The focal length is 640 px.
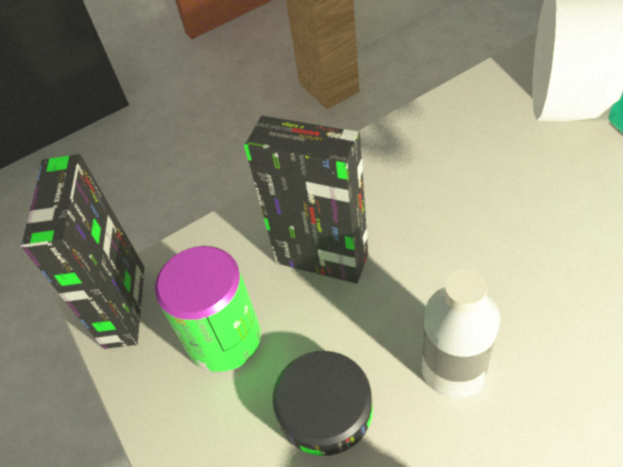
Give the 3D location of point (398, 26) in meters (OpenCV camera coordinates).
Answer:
(0.313, -0.751, 2.324)

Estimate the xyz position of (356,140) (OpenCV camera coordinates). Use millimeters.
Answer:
(36, -76, 519)

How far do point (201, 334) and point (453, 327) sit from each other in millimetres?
208

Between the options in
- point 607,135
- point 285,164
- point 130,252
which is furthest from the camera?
point 607,135

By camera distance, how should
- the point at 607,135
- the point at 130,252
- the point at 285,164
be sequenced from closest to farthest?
the point at 285,164
the point at 130,252
the point at 607,135

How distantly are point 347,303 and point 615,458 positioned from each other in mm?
261

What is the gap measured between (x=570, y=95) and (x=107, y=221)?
0.406 m

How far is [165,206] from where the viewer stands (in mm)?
1947

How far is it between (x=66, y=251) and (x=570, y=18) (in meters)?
0.392

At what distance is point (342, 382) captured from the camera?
21.49 inches

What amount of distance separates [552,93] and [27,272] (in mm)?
1772

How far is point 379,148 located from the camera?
753 millimetres

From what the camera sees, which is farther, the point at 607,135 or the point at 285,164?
the point at 607,135

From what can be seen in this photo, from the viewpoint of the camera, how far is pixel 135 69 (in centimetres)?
237.6

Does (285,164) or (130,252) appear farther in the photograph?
(130,252)

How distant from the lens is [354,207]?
0.562 metres

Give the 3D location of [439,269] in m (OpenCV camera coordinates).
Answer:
(0.128, 0.036, 0.644)

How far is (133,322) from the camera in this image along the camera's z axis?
626mm

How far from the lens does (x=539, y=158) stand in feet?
2.351

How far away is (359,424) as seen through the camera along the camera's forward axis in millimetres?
525

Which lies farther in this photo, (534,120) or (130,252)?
(534,120)

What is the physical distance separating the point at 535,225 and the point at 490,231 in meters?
0.045

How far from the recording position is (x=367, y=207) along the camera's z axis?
27.65 inches
